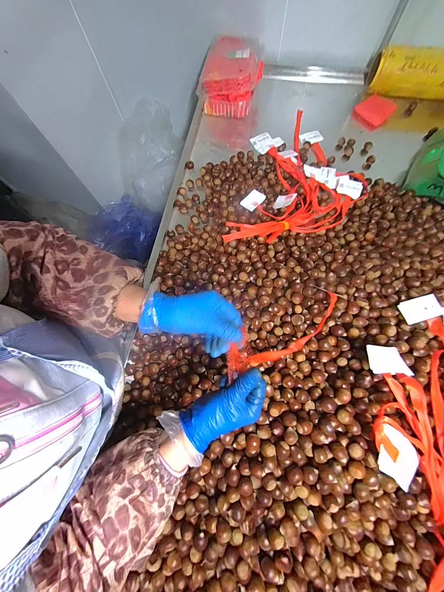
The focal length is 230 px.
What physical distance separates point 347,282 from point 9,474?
539 millimetres

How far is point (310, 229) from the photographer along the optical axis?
571 mm

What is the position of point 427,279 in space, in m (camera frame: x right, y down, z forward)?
(0.425, -0.035, 0.466)

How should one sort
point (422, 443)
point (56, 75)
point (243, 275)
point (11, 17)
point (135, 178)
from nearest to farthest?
point (422, 443) → point (243, 275) → point (11, 17) → point (56, 75) → point (135, 178)

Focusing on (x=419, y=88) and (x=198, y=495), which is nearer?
(x=198, y=495)

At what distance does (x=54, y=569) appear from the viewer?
21.6 cm

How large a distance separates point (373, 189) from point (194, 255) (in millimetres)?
510

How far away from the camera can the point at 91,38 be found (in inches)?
26.46

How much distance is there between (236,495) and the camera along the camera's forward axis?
13.57 inches

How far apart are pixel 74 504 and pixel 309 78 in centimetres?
122.5

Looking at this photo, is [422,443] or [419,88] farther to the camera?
[419,88]

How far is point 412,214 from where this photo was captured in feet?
1.76

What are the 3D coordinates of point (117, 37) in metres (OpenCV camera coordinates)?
(-0.317, -0.787, 0.686)

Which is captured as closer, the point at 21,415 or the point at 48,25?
the point at 21,415

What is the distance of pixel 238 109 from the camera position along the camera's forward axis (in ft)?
2.26

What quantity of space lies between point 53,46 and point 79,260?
0.88 metres

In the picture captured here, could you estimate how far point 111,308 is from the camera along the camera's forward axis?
271mm

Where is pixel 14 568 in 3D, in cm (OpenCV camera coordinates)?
(-14.5, 19.1, 15.8)

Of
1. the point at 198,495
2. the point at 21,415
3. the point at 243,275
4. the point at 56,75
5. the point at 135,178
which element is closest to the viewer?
the point at 21,415

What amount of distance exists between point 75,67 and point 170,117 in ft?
1.18

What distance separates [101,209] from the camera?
94.9 cm

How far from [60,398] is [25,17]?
101.2 centimetres

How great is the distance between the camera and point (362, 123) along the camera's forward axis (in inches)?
27.73
